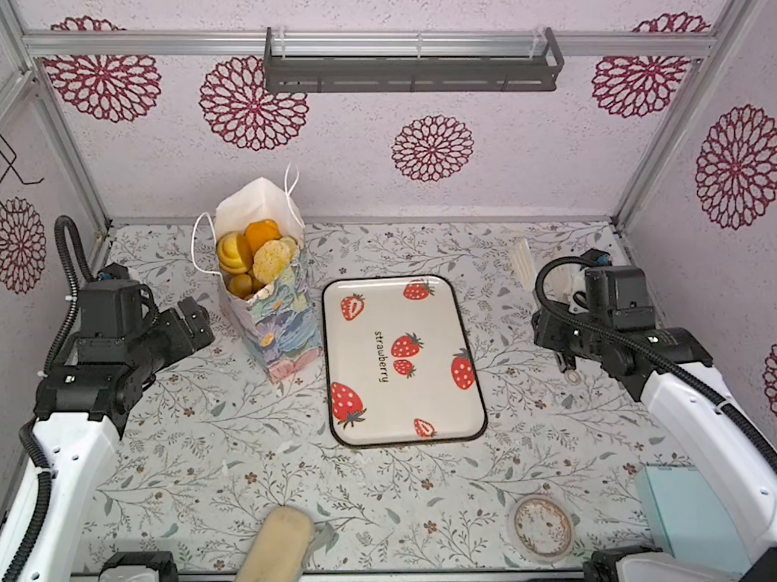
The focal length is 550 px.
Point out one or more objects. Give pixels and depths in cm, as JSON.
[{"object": "round tape roll", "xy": [541, 529], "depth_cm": 83.2}, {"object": "beige long baguette loaf", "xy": [280, 542], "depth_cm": 79.2}]
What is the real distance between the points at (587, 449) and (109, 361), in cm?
75.9
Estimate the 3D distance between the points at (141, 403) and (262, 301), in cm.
34.7
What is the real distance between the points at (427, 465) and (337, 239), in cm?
52.4
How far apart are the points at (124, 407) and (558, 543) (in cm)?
66.2
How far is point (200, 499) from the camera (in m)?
0.859
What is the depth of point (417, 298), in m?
1.107
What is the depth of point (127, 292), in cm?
59.1
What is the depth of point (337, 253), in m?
1.192
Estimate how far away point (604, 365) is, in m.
0.608
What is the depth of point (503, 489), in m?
0.871
